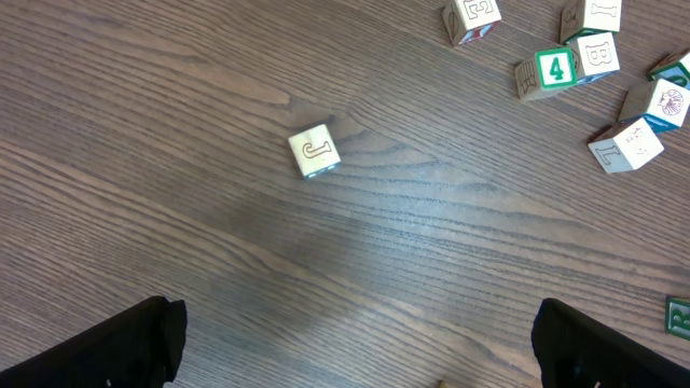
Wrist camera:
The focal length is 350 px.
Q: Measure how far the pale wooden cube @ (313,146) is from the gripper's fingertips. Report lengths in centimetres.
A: 17.6 cm
